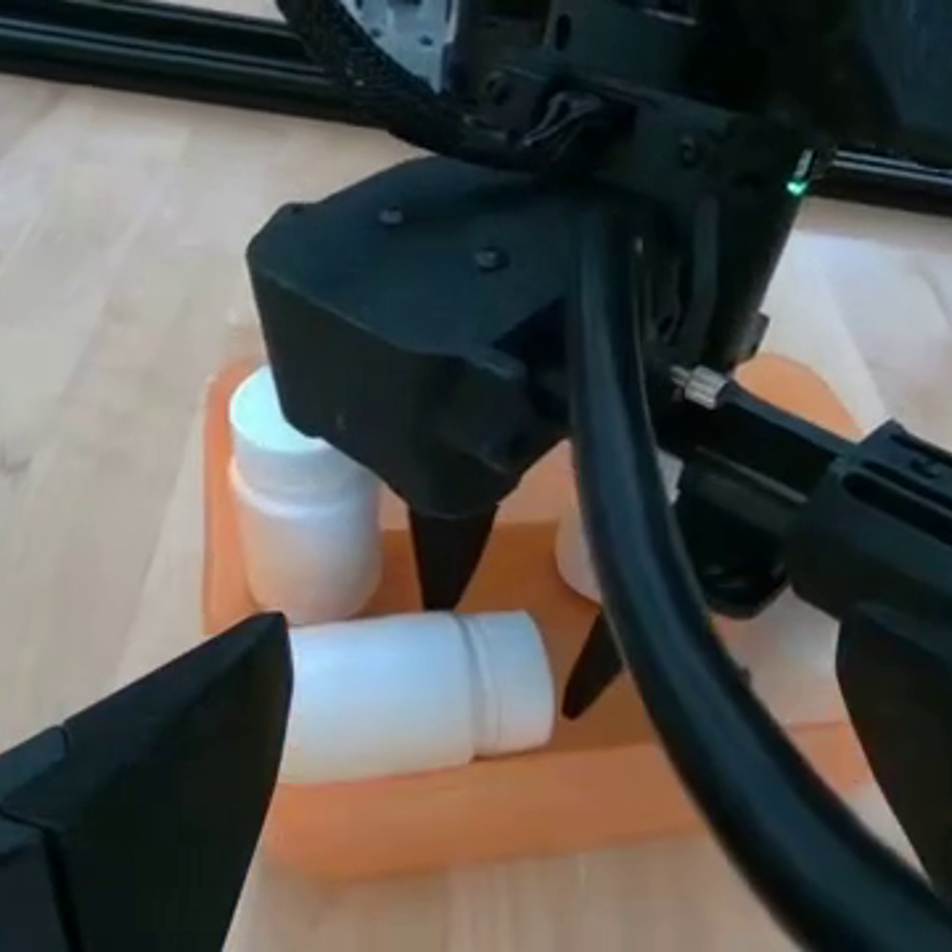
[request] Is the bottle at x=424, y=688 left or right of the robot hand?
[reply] For the bottle at x=424, y=688, it's left.
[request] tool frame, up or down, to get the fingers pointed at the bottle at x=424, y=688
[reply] It's down.
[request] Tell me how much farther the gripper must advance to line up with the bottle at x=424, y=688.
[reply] About 8.3 cm along the axis.
